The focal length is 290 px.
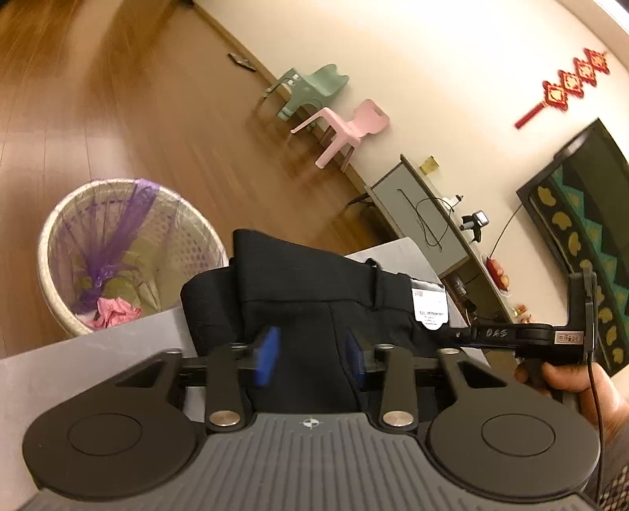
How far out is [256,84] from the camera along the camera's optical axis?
200.1cm

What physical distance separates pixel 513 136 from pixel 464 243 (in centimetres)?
81.6

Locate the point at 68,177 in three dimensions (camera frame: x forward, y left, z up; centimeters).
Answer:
(58.6, 69.4, 23.0)

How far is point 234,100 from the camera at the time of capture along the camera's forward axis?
1.552 m

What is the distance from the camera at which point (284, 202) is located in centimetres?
126.4

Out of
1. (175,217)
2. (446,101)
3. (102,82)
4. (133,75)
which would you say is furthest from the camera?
(446,101)

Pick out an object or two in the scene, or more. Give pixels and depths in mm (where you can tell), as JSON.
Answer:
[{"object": "pink chair", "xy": [350, 130], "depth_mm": 1785}, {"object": "grey table", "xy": [98, 354]}, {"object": "white waste basket", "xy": [118, 255], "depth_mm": 414}, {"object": "low grey cabinet", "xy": [417, 220], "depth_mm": 1459}, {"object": "white paper tag", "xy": [430, 309]}, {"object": "green chair", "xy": [306, 90], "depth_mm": 1827}]

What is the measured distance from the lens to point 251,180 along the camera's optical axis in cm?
118.6

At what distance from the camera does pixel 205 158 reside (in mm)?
1058

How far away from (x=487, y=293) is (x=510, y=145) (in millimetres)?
927

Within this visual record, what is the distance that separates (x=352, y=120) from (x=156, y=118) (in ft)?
4.593

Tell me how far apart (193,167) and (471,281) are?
160.8cm

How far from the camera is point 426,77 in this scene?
5.199 feet

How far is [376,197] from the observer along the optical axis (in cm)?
158.5

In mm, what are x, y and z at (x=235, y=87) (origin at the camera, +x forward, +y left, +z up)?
(1702, 521, 1172)

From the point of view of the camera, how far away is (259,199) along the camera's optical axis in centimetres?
115.0

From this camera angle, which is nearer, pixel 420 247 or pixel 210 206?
pixel 210 206

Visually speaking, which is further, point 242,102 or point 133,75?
point 242,102
